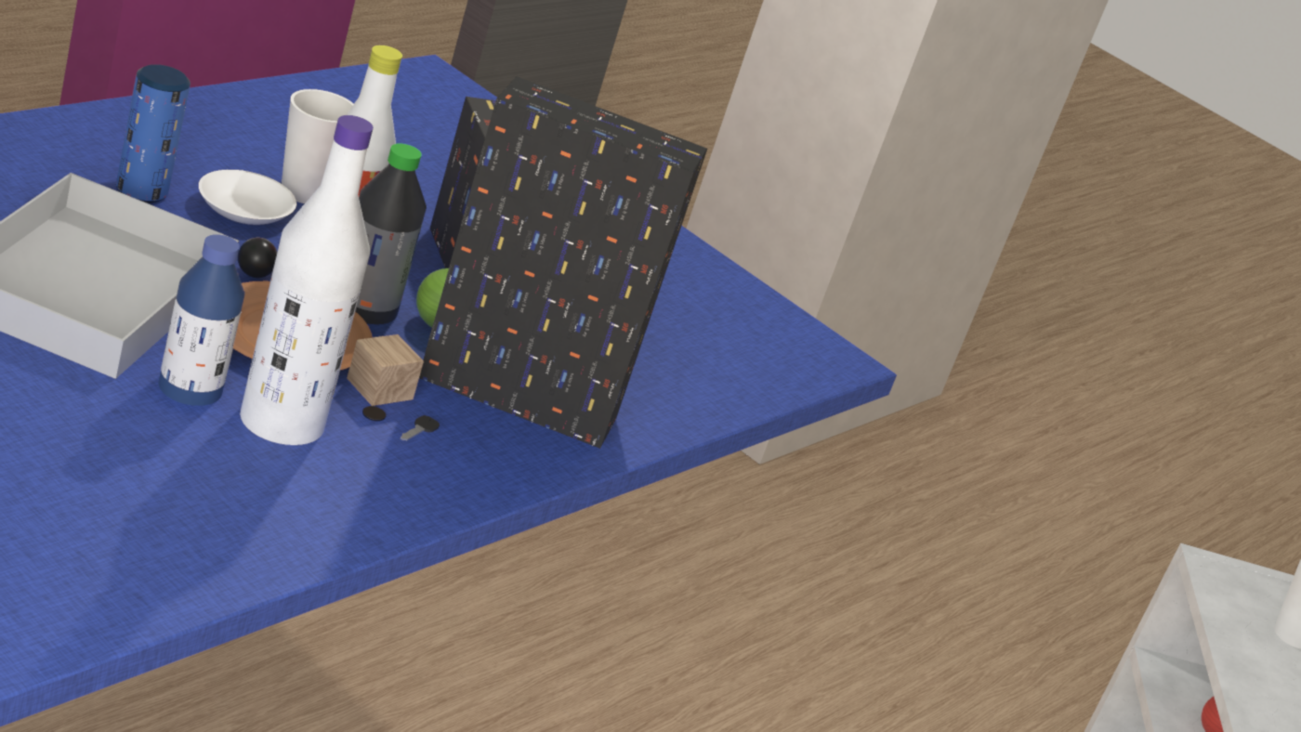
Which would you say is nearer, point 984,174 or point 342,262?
point 342,262

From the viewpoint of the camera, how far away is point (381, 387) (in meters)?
1.983

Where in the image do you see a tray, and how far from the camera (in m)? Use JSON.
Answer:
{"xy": [93, 272], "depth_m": 2.040}

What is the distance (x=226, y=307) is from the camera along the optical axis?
73.32 inches

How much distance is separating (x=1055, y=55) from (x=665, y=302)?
175.1 centimetres

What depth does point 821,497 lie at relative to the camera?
3857mm

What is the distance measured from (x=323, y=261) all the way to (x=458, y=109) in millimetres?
823

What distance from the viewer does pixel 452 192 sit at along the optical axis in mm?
2253

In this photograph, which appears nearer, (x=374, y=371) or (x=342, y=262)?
(x=342, y=262)

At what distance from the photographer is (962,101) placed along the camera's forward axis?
3.692 metres

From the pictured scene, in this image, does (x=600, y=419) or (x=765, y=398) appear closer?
(x=600, y=419)

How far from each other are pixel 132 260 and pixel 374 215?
24.2cm

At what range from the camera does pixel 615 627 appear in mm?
3354

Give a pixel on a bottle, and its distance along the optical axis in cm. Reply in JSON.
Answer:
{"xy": [390, 233], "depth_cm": 206.2}

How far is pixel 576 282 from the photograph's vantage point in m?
1.970

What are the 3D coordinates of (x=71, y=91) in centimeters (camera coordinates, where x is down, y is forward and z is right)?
(-46.3, 363.4, -97.7)

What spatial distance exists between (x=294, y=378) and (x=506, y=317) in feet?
0.757

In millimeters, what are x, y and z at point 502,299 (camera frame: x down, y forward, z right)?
(-62, 1996, -137)

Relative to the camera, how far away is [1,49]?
14.465 ft
